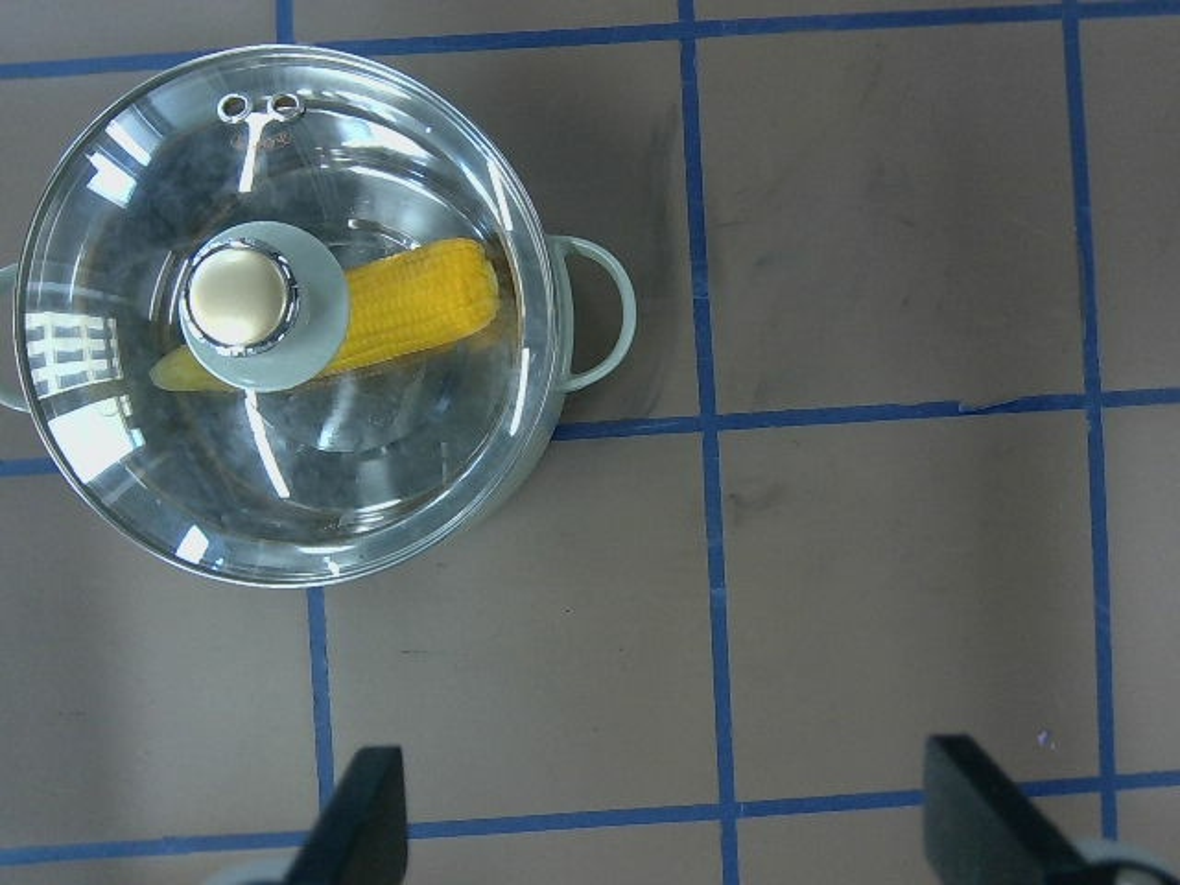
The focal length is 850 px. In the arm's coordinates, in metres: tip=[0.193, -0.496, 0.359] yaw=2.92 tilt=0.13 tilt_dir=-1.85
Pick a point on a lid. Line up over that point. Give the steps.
Lid: pixel (264, 247)
Spot straight below the gripper: (612, 559)
Gap right in the picture ≈ -0.134 m
Gap up in the picture ≈ 0.140 m
Picture right, in the arm's axes = (cos(yaw), sin(yaw)) = (cos(2.92), sin(2.92)) = (-0.976, 0.220)
Picture up, in the arm's axes = (-sin(yaw), cos(yaw)) = (-0.220, -0.976)
Move = gap right × picture right + gap up × picture up = -0.134 × (-0.976, 0.220) + 0.140 × (-0.220, -0.976) = (0.100, -0.166) m
New position = tip + move = (0.193, -0.496) + (0.100, -0.166) = (0.293, -0.662) m
Length of the move = √(0.100² + (-0.166)²) = 0.194 m
Already lined up (within 0.02 m)? 0.194 ≥ 0.02, so no
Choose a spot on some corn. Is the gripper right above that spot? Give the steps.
Corn: pixel (419, 299)
Spot straight below the gripper: (612, 559)
Gap right in the picture ≈ -0.096 m
Gap up in the picture ≈ 0.139 m
Picture right, in the arm's axes = (cos(yaw), sin(yaw)) = (cos(2.92), sin(2.92)) = (-0.976, 0.220)
Picture up, in the arm's axes = (-sin(yaw), cos(yaw)) = (-0.220, -0.976)
Move = gap right × picture right + gap up × picture up = -0.096 × (-0.976, 0.220) + 0.139 × (-0.220, -0.976) = (0.063, -0.157) m
New position = tip + move = (0.193, -0.496) + (0.063, -0.157) = (0.256, -0.653) m
Length of the move = √(0.063² + (-0.157)²) = 0.169 m
Lined up (within 0.02 m)? 0.169 ≥ 0.02, so no
